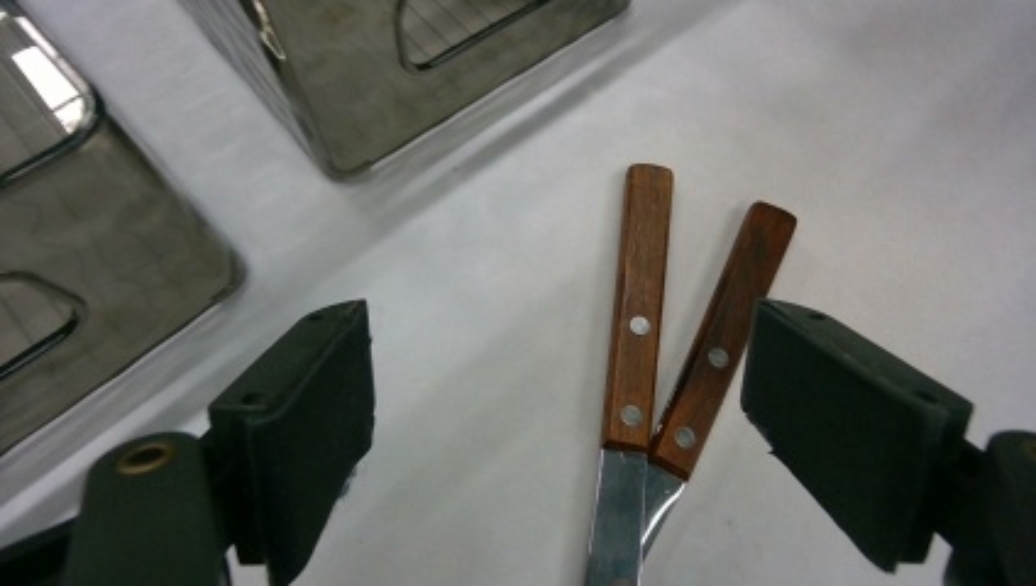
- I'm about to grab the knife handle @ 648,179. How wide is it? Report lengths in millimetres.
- 14 mm.
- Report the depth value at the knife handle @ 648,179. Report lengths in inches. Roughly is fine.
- 7 in.
